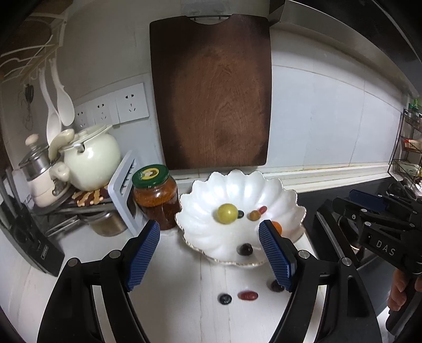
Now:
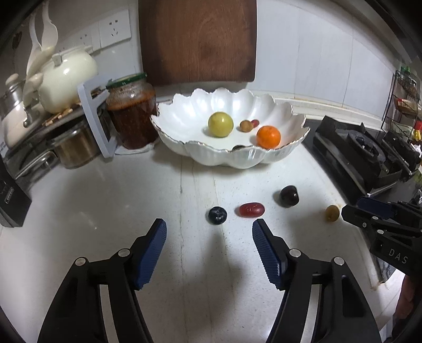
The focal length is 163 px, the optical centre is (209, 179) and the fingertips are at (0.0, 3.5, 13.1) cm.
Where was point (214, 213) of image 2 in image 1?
[223, 299]
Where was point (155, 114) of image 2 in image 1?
[178, 211]
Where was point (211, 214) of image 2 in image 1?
[221, 299]
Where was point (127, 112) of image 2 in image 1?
[154, 209]
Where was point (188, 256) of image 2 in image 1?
[205, 324]
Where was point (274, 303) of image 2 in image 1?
out of view
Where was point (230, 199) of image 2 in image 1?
[236, 287]
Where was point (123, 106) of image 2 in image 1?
[150, 204]
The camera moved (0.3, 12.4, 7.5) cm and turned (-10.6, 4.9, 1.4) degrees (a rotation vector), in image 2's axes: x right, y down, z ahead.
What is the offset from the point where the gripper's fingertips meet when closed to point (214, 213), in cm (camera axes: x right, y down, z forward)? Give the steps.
Match in image 1: (223, 299)
Lens distortion: too large to triangulate
Depth ≈ 18.7 cm
Right of the camera = (x - centre x) · depth / focal length = (214 - 209) · 18.7 / 163 = 0.6 cm
Down from the camera = (y - centre y) · depth / focal length = (213 - 179) · 18.7 / 163 = 3.9 cm
From the fingertips = (right, down, depth) - fingertips = (0.6, 3.9, 18.7) - (0.0, 3.5, 13.1) = (0.6, 0.4, 5.6) cm
If I closed now, would that point be between the fingertips? no
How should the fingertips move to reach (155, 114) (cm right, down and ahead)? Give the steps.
Match in image 1: (178, 211)
Lens distortion: too large to triangulate
Depth ≈ 28.7 cm
Right of the camera ≈ -10.5 cm
Down from the camera ≈ -12.6 cm
From the fingertips = (right, down, depth) - fingertips = (-10.5, -12.6, 28.7) - (0.0, 3.5, 13.1) = (-10.5, -16.1, 15.6) cm
If I closed now, would that point be between the fingertips? no
